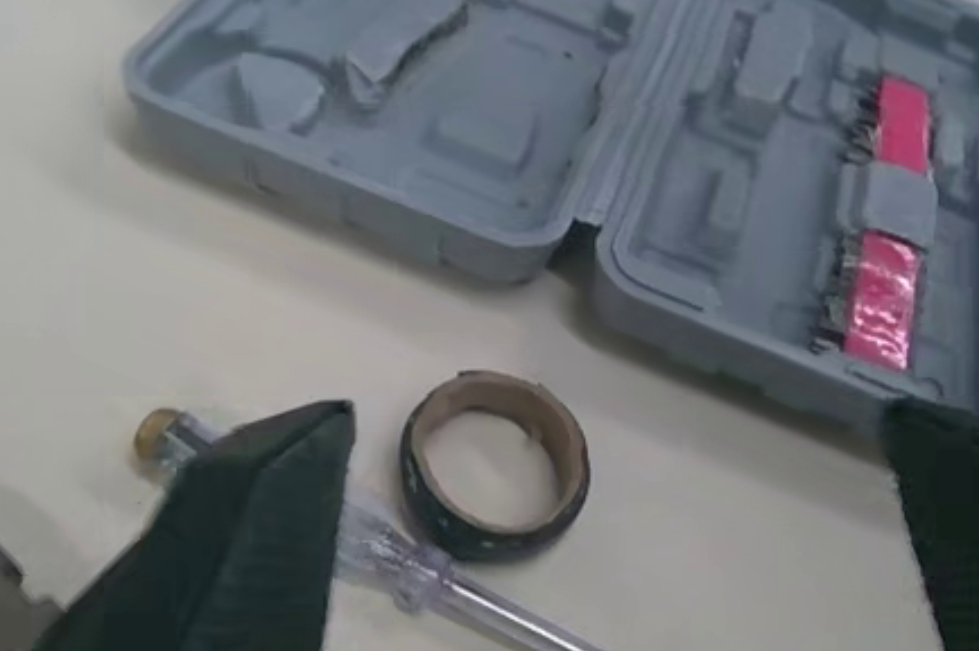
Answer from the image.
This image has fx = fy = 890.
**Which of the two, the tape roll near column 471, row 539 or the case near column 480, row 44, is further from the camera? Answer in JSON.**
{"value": "case"}

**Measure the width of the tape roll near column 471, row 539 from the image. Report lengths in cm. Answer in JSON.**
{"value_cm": 4.0}

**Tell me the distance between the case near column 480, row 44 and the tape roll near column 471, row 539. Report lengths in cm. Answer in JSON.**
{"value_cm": 16.0}

